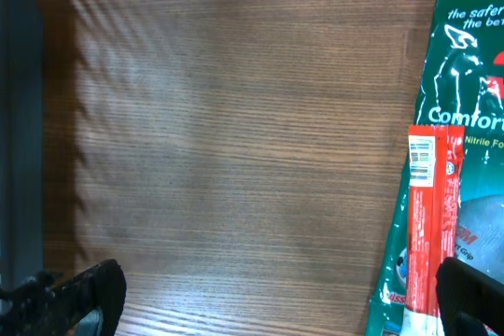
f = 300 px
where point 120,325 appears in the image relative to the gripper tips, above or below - below
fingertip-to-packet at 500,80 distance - 18 cm
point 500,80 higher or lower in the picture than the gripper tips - higher
